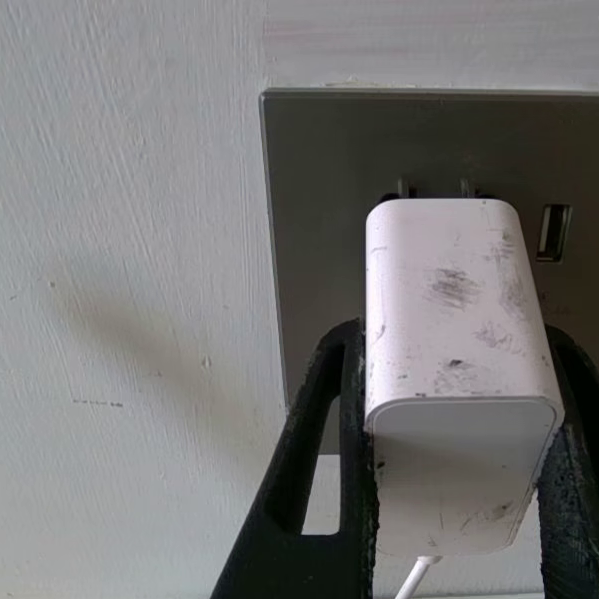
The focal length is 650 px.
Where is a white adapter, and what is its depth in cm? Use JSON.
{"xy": [463, 403], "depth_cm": 9.6}
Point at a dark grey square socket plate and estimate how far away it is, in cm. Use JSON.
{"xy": [534, 148], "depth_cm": 13.0}
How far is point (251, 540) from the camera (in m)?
0.081
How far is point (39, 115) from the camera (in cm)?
13.2
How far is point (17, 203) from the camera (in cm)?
14.1
